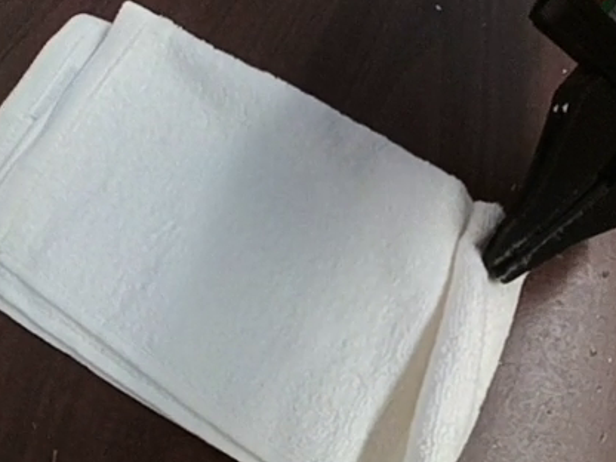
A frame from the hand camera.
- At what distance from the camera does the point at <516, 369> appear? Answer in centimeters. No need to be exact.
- 18 cm
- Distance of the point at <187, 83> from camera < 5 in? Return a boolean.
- False
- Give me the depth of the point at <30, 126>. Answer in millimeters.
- 191 mm
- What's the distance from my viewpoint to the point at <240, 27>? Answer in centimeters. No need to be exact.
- 23 cm
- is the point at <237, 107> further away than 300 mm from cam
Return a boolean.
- False
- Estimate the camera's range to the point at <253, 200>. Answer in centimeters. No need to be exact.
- 18 cm
